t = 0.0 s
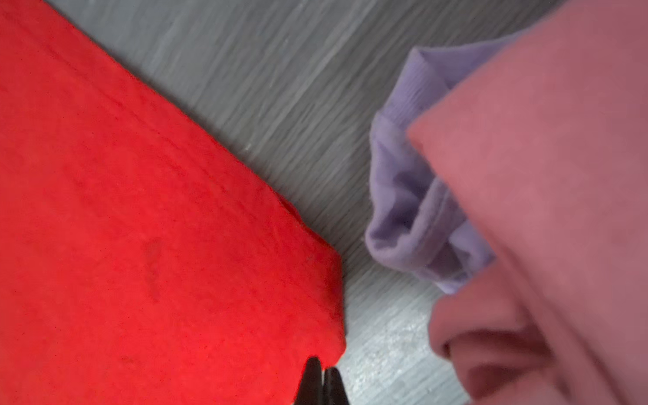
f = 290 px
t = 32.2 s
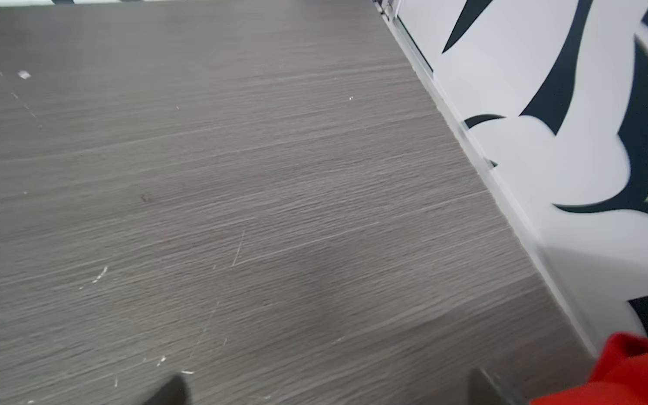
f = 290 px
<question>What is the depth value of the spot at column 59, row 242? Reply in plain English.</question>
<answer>Along the camera's viewing axis, the spot at column 59, row 242 is 0.213 m out.</answer>
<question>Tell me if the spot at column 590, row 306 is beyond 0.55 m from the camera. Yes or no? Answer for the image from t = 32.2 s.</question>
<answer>No.</answer>
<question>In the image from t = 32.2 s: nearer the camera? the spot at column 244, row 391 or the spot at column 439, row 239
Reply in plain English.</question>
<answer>When the spot at column 244, row 391 and the spot at column 439, row 239 are compared by distance to the camera, the closer is the spot at column 244, row 391.</answer>
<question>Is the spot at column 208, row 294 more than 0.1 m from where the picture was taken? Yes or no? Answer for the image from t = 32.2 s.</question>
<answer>Yes.</answer>
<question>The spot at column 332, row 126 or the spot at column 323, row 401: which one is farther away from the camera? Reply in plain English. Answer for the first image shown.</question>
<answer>Ranking the spot at column 332, row 126 and the spot at column 323, row 401 by depth, the farther comes out as the spot at column 332, row 126.</answer>
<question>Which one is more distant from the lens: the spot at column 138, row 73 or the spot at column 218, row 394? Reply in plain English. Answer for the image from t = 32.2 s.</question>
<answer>Depth comparison of the spot at column 138, row 73 and the spot at column 218, row 394: the farther is the spot at column 138, row 73.</answer>
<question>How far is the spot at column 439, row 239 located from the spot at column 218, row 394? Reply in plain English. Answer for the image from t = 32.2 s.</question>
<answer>The distance from the spot at column 439, row 239 to the spot at column 218, row 394 is 0.193 m.</answer>
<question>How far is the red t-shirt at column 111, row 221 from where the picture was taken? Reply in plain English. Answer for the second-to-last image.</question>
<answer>The z-distance from the camera to the red t-shirt at column 111, row 221 is 0.142 m.</answer>
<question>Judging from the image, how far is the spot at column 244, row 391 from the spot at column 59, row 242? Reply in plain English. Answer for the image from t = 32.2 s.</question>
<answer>Measured point to point, the spot at column 244, row 391 and the spot at column 59, row 242 are 0.166 m apart.</answer>
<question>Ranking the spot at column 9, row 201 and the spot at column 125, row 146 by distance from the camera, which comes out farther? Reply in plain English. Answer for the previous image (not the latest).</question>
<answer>From the camera's viewpoint, the farther of the spot at column 9, row 201 and the spot at column 125, row 146 is the spot at column 9, row 201.</answer>
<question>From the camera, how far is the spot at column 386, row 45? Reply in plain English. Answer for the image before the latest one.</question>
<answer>The spot at column 386, row 45 has a depth from the camera of 0.101 m.</answer>
